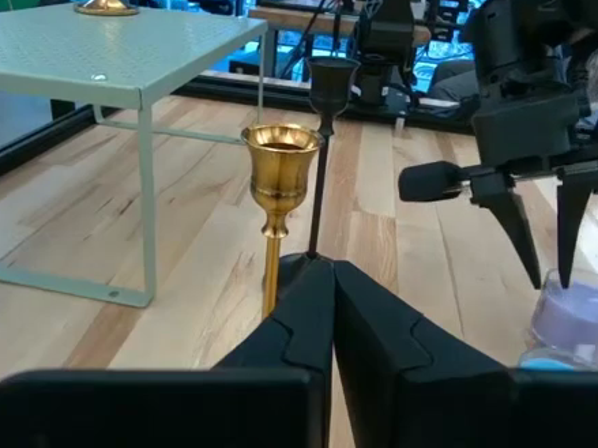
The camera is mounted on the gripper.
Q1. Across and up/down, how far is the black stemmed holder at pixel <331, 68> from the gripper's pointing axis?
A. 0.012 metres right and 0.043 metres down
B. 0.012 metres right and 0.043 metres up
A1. B.

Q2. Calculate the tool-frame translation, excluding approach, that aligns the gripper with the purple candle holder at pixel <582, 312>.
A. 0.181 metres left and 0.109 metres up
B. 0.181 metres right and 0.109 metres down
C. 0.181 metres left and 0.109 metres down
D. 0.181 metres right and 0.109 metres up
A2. B.

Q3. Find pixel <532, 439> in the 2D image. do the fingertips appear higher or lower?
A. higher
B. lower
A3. A.

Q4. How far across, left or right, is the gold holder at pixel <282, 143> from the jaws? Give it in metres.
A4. 0.015 metres left

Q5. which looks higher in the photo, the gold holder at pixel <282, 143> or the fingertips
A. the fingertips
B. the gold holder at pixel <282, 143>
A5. B.

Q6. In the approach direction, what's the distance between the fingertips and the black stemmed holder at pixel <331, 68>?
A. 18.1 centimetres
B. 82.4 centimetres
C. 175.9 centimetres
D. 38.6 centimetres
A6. A.

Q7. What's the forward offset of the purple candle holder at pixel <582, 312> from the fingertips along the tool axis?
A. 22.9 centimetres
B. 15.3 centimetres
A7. B.

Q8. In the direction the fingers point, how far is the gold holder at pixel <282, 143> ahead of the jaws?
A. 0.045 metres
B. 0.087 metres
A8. B.

